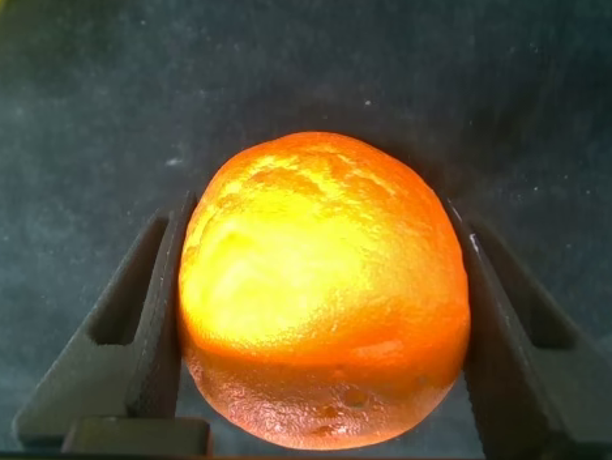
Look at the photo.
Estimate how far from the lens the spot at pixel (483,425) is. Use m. 0.094 m
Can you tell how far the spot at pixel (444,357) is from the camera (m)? 0.091 m
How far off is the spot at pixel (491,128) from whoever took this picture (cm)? 12.2 cm
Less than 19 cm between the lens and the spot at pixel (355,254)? Yes
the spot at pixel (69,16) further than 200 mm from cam No
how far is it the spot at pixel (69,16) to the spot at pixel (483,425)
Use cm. 13.8 cm
